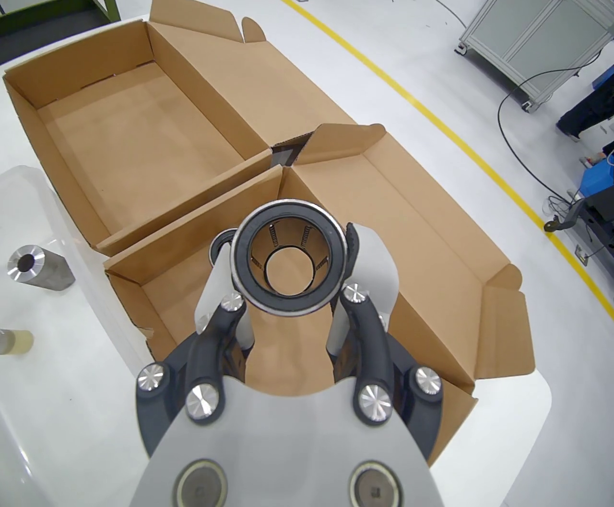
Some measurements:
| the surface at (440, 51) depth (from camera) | 204 cm |
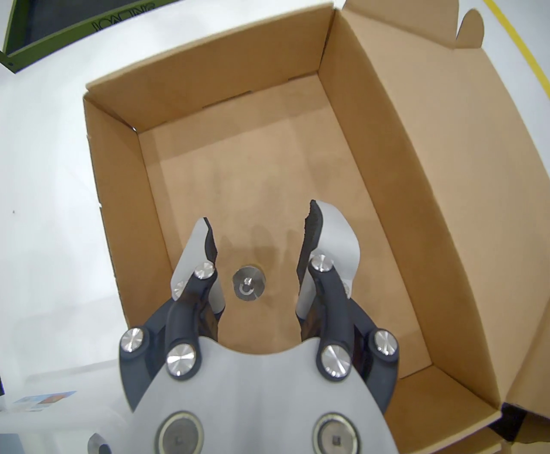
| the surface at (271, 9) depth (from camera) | 23 cm |
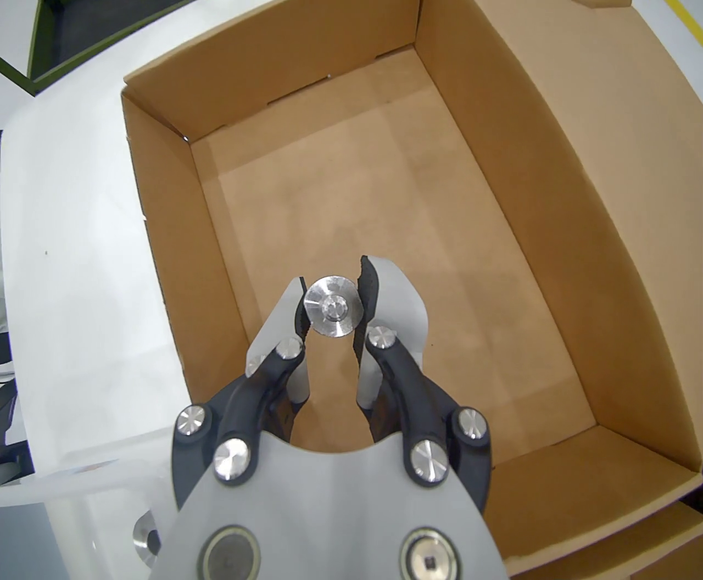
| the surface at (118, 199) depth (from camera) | 23 cm |
